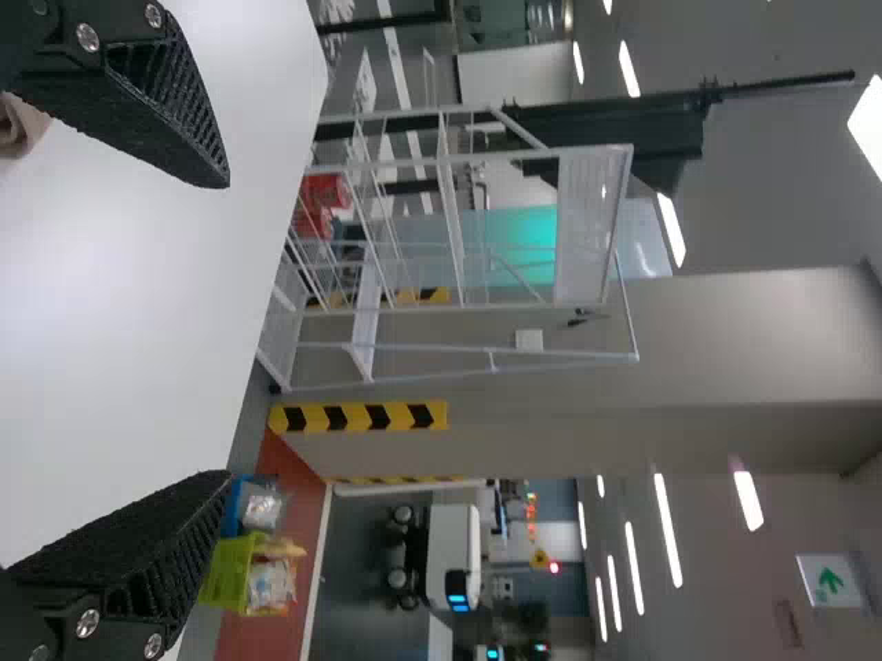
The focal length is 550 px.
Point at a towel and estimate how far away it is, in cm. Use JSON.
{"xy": [22, 123], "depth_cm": 28.9}
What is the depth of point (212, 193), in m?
0.565
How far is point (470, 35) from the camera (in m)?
9.931
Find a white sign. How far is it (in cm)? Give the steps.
Location: (828, 574)
Endpoints: (830, 555), (830, 607)
Size in the image = 607 − 555 = 52 px
Real size ≈ 23.4 cm
Distance from the camera = focal length × real size ÷ size in the image = 550 × 23.4 ÷ 52 = 247.5 cm
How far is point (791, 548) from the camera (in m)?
3.261
